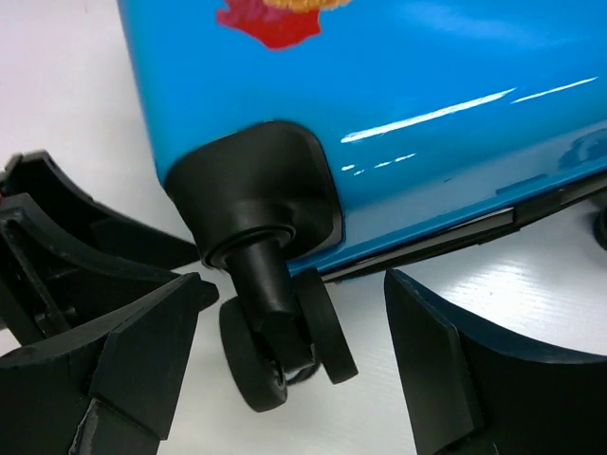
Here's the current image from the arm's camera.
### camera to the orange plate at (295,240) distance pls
Not visible

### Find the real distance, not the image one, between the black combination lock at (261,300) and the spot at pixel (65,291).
No black combination lock in view

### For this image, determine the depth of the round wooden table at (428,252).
Round wooden table not found

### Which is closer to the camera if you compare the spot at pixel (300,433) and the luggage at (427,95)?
The luggage at (427,95)

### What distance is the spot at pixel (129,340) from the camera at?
91 mm

